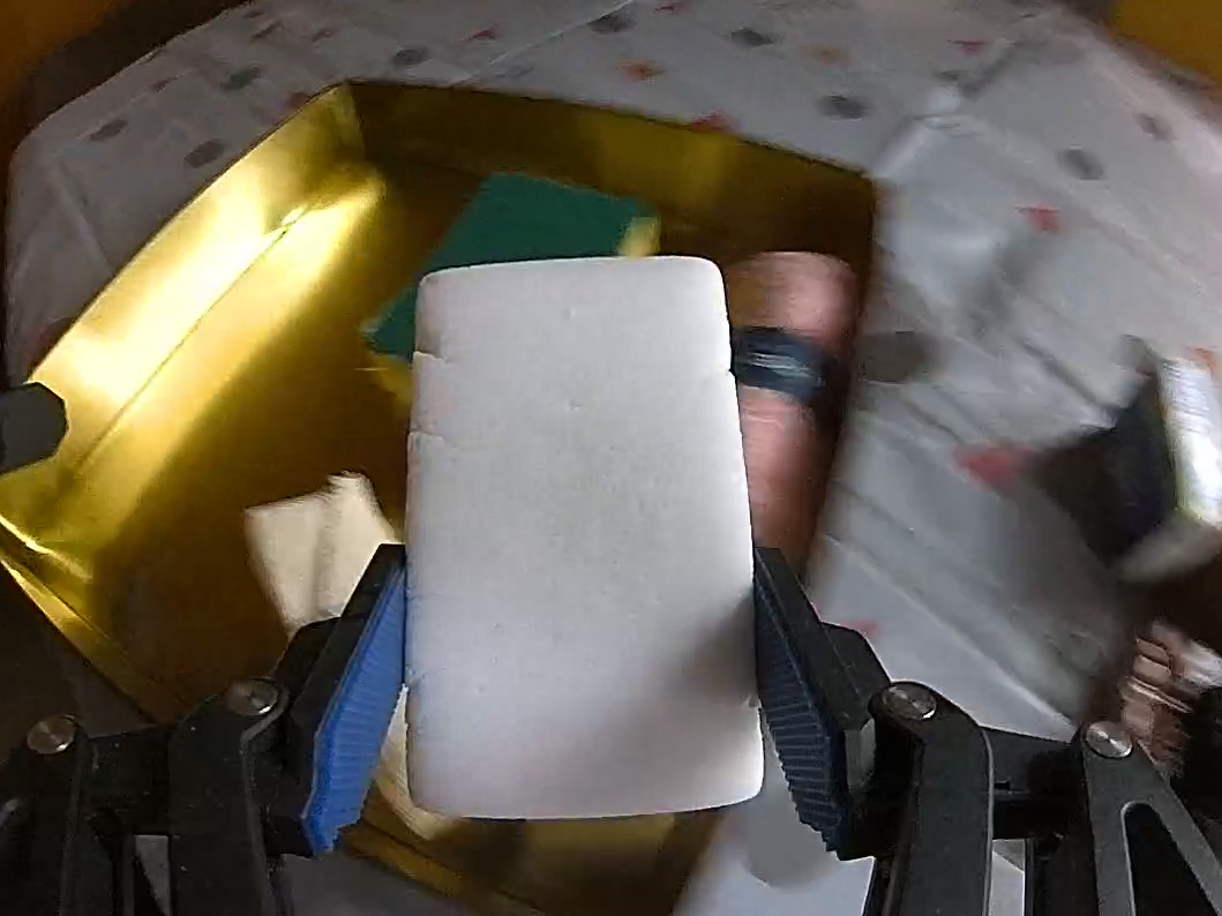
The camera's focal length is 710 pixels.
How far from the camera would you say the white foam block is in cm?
11
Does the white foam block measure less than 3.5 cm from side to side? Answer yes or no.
no
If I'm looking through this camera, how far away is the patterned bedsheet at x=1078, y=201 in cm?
34
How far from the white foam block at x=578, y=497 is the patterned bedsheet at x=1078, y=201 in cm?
39
